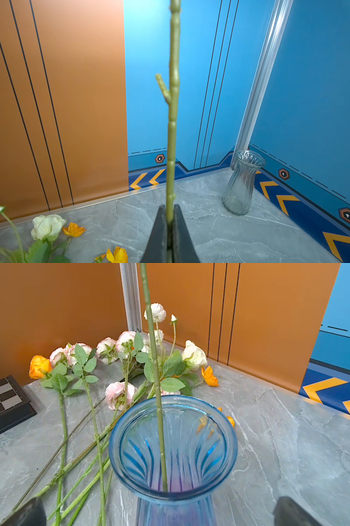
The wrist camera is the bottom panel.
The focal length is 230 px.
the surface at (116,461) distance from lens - 7.2 in
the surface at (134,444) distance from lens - 8.3 in
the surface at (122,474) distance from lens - 6.9 in
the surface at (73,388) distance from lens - 23.7 in
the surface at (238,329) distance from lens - 25.3 in
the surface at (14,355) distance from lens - 25.1 in
